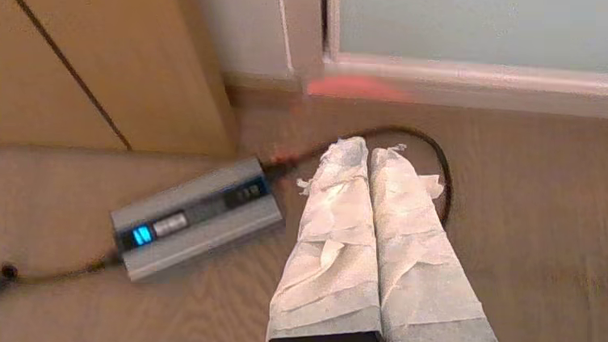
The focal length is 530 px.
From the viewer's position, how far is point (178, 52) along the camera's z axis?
567 mm

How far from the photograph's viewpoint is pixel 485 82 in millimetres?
779

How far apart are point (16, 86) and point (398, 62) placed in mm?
514

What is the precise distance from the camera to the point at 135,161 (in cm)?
80.5

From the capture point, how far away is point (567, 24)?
26.46 inches

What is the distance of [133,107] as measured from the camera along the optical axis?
0.676m

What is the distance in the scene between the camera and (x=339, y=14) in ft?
2.318

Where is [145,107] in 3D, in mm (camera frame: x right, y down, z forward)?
(-201, -81, 674)

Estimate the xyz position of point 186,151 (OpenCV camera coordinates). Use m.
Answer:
(-0.173, -0.029, 0.782)

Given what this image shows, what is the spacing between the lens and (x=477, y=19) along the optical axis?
68.3 centimetres

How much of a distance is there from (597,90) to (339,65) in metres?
0.379

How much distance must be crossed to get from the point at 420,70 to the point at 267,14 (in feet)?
0.809

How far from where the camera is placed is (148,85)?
0.627 meters

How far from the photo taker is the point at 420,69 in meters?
0.782

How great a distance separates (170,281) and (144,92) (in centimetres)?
26.0

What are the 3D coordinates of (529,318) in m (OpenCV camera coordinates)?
(0.297, 0.194, 0.687)

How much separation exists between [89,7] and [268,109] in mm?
362

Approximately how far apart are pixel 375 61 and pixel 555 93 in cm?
26.9
